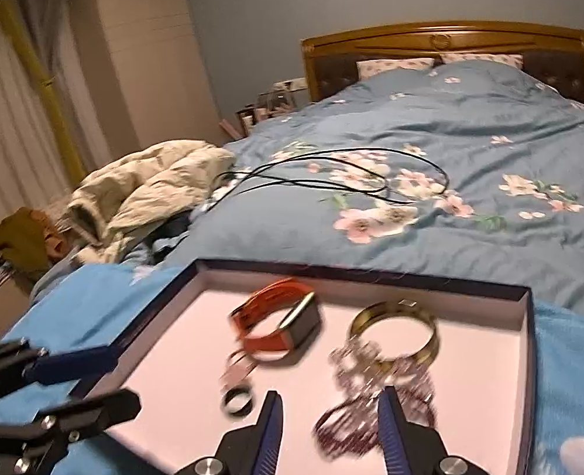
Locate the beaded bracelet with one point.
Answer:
(356, 423)

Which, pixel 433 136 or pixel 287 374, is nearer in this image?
pixel 287 374

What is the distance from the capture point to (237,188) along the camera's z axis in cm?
72.1

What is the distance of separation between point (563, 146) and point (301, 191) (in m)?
0.764

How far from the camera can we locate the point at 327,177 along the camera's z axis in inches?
26.76

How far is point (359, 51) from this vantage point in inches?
79.73

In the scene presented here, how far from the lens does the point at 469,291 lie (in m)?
0.224

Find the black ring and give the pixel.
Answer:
[237, 402]

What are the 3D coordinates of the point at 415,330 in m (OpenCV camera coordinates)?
(0.086, 0.063, 0.233)

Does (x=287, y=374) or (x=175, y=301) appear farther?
(x=175, y=301)

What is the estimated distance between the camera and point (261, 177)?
2.391 feet

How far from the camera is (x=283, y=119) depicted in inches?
68.91

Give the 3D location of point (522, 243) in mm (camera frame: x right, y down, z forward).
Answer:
(351, -6, 474)

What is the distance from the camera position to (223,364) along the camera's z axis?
10.03 inches

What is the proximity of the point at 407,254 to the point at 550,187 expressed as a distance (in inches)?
17.05

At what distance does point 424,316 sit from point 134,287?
320mm

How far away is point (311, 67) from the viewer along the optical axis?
225.9 cm

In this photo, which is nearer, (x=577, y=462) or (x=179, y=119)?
(x=577, y=462)

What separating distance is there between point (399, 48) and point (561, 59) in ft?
3.082
